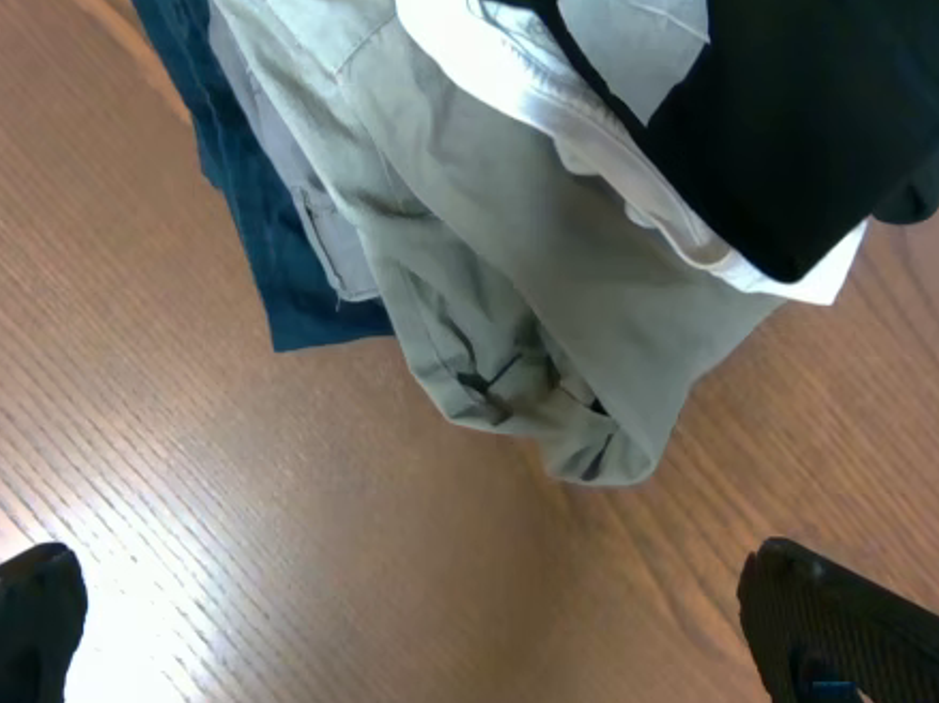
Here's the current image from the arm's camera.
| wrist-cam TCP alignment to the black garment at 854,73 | 140 mm right; 50 mm up. |
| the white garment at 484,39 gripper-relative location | 23 mm right; 58 mm up; 180 mm forward. |
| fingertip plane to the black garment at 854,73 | 162 mm. |
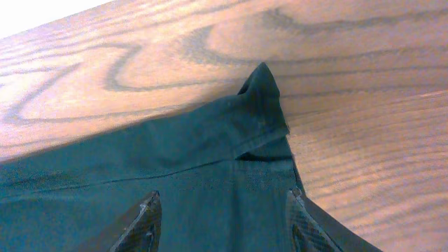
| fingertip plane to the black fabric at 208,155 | 94 mm. |
